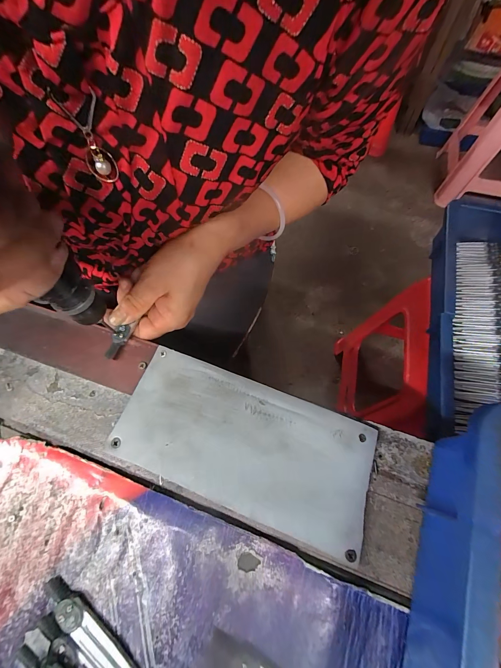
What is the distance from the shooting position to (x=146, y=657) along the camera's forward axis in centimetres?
17.7

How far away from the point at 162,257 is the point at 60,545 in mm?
232

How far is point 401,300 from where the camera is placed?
21.43 inches

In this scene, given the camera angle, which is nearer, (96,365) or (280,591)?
(280,591)

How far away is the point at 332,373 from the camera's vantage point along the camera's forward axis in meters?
0.875

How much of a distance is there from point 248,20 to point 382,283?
94.1 cm

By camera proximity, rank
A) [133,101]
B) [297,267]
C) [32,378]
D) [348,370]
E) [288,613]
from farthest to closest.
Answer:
[297,267]
[348,370]
[32,378]
[288,613]
[133,101]

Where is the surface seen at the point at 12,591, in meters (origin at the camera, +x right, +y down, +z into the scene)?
(-0.166, 0.179, 0.192)

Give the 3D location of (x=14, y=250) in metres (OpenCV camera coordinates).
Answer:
(-0.104, -0.036, 0.121)

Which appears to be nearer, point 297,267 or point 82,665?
point 82,665

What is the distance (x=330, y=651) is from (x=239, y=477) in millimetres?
117

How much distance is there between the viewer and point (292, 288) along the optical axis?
1.027m

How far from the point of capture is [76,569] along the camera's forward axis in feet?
0.641

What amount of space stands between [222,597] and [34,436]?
193 mm

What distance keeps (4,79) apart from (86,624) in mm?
331

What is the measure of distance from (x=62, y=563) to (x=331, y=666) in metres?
0.192

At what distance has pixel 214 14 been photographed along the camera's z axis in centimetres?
13.5

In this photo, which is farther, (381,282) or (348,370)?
(381,282)

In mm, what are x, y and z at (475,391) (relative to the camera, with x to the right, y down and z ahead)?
(314, 81, 384)

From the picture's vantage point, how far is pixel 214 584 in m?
0.190

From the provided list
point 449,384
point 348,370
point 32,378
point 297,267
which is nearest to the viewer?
point 32,378

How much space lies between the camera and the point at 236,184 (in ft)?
0.712

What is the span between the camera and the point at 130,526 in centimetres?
20.5
